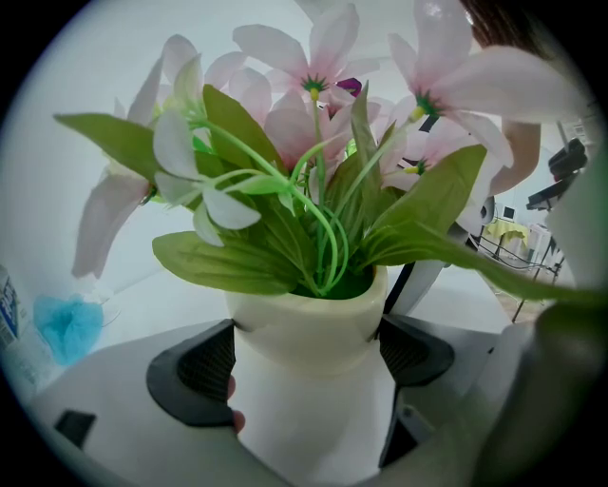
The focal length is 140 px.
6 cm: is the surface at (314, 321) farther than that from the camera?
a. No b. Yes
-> b
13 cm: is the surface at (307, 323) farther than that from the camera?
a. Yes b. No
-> b
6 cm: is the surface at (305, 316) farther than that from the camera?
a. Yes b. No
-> a
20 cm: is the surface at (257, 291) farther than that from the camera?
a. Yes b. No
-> b
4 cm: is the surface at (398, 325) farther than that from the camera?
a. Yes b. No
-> a
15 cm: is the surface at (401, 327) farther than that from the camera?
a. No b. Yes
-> a
